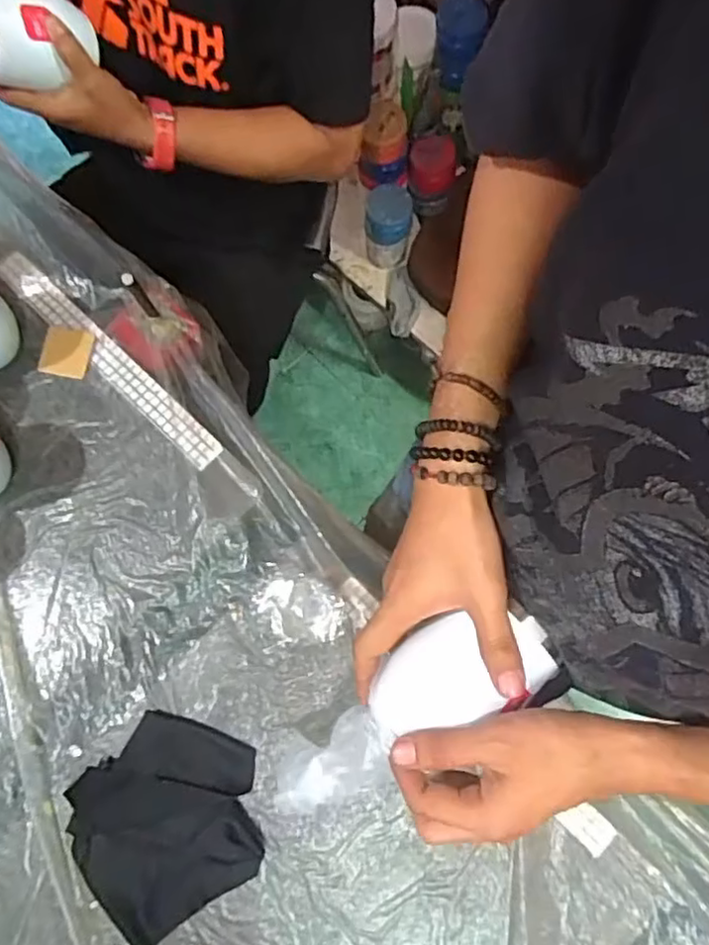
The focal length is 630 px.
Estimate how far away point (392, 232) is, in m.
1.243
